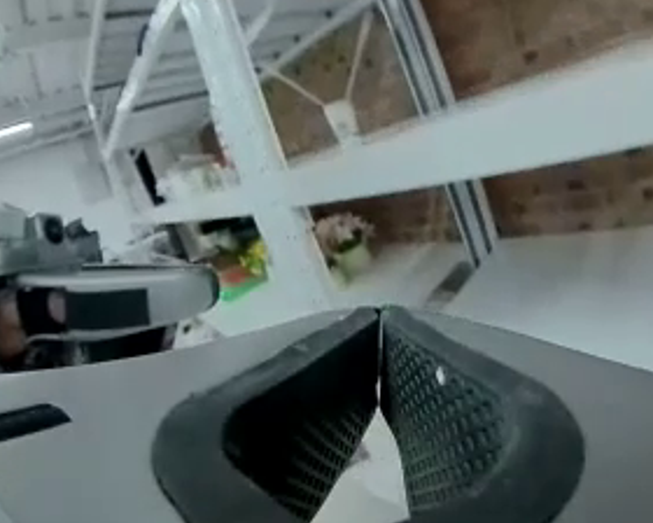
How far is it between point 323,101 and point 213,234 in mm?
1145

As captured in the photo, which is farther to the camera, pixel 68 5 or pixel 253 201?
pixel 68 5

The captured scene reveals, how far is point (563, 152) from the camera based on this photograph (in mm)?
221

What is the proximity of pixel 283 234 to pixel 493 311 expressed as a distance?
0.469 m

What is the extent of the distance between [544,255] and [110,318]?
901mm

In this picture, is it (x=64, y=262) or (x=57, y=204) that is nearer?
(x=64, y=262)

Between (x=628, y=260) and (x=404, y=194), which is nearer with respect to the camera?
(x=628, y=260)

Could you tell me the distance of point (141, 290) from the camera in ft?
0.575

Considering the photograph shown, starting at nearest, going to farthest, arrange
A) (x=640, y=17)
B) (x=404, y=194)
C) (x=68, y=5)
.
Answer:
1. (x=640, y=17)
2. (x=404, y=194)
3. (x=68, y=5)

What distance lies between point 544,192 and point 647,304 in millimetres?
463

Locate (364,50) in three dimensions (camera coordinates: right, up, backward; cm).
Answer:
(12.1, 70.3, -103.2)

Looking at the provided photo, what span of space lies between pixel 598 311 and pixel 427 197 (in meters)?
0.723

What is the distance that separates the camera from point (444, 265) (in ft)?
3.476

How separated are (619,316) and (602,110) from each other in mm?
515

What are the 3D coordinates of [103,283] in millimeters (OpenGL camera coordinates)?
(-109, -16, -168)

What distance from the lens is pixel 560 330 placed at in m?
0.586

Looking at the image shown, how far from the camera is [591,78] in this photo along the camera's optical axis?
178 millimetres

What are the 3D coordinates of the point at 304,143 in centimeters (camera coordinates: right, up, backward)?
(-10.9, 52.5, -154.1)

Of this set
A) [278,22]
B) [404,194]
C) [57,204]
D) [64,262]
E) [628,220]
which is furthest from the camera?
[57,204]

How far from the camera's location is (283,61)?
128.4 centimetres

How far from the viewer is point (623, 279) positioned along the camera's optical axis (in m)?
0.587

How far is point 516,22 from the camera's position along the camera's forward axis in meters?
0.652

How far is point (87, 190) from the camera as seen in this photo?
600.2 cm
